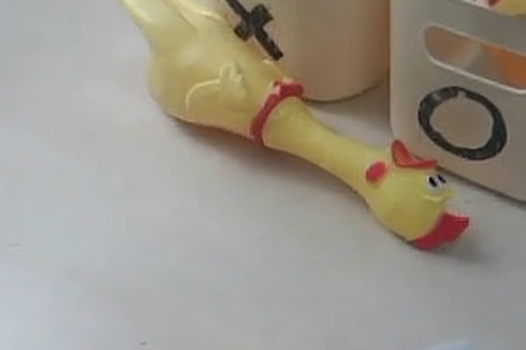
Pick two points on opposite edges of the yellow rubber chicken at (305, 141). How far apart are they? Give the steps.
Actual span ≈ 27.2 cm
Opposite edges: (134, 21), (447, 241)
Span in pixels = √((447 − 134)² + (241 − 21)²) = 383 px
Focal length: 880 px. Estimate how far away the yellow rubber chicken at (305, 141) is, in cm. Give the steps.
Depth = focal length × actual span / span in pixels = 880 × 27.2 / 383 = 62.5 cm
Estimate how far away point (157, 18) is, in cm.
63.1
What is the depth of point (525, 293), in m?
0.553
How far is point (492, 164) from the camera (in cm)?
59.1
